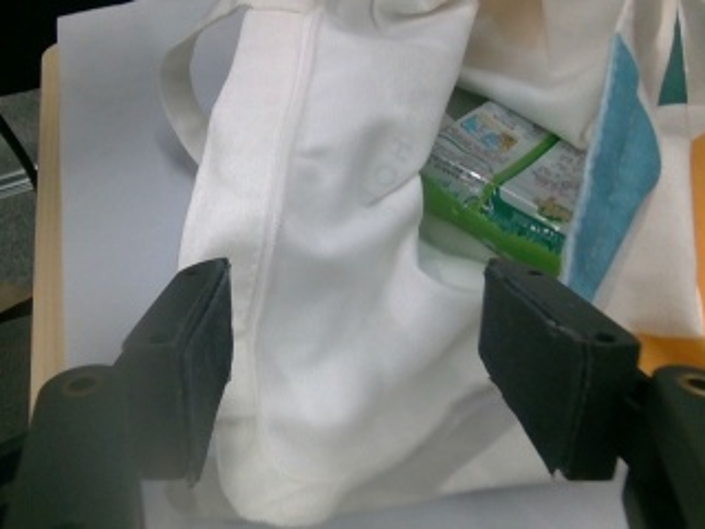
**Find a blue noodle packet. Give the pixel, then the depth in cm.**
No blue noodle packet in this image

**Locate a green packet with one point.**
(496, 203)

